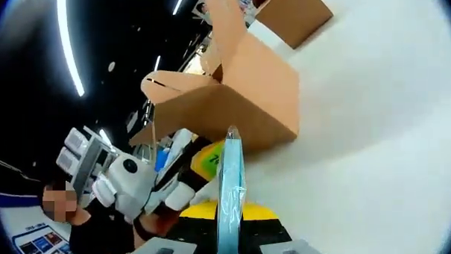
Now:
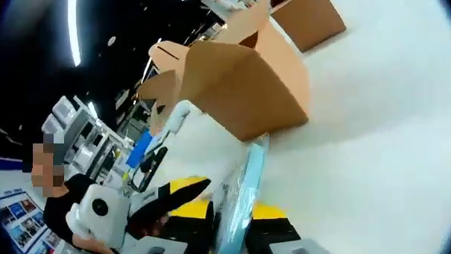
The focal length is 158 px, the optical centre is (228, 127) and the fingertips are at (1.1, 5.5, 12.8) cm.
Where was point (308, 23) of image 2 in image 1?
[294, 18]
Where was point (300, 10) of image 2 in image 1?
[283, 7]
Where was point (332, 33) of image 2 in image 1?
[320, 23]
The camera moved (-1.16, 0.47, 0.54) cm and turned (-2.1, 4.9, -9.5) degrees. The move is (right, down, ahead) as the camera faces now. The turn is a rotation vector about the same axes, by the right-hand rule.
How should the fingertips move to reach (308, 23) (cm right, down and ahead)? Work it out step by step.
Match in image 1: (294, 18)
Lens distortion: too large to triangulate
Estimated depth ≈ 17.0 cm
Right of the camera ≈ 11.8 cm
Down from the camera ≈ -15.2 cm
From the fingertips = (right, down, depth) - fingertips = (11.8, -15.2, 17.0) - (1.1, 5.5, 12.8) = (10.7, -20.7, 4.2) cm
Would the fingertips close on that exact spot? no
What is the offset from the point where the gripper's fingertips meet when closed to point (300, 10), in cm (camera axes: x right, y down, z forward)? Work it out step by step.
Match in image 1: (283, 7)
Lens distortion: too large to triangulate
Estimated depth ≈ 15.9 cm
Right of the camera ≈ 10.3 cm
Down from the camera ≈ -16.6 cm
From the fingertips = (right, down, depth) - fingertips = (10.3, -16.6, 15.9) - (1.1, 5.5, 12.8) = (9.2, -22.1, 3.1) cm
Would the fingertips close on that exact spot? no
